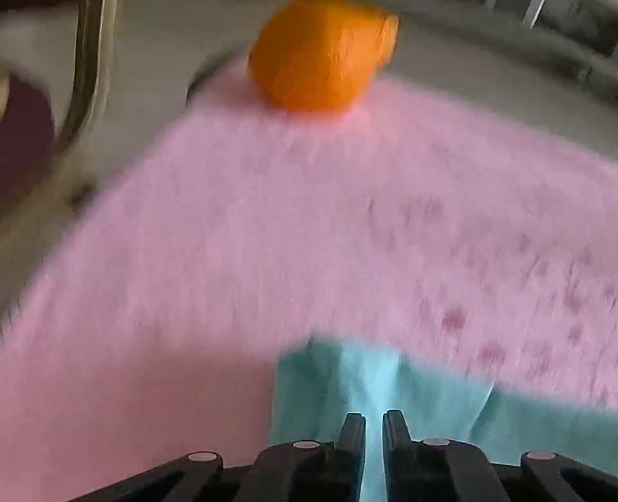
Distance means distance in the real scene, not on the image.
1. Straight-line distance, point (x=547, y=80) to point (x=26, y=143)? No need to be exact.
2127 millimetres or so.
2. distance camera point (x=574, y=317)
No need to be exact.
The depth is 263 millimetres.
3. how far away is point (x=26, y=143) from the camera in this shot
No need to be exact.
It's about 256 millimetres away.
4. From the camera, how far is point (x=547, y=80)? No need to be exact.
About 1855 millimetres from the camera.
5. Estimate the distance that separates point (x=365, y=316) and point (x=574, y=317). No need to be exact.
Around 138 millimetres, point to point.
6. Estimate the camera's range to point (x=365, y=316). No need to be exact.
Estimated at 239 millimetres.
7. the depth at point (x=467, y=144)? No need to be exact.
Maybe 390 millimetres.
